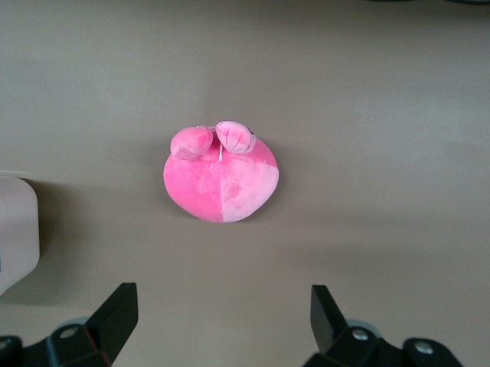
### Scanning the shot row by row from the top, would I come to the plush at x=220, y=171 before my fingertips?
yes

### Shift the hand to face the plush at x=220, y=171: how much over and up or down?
left by 0.025 meters and up by 0.048 meters

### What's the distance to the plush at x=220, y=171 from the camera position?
0.427 meters

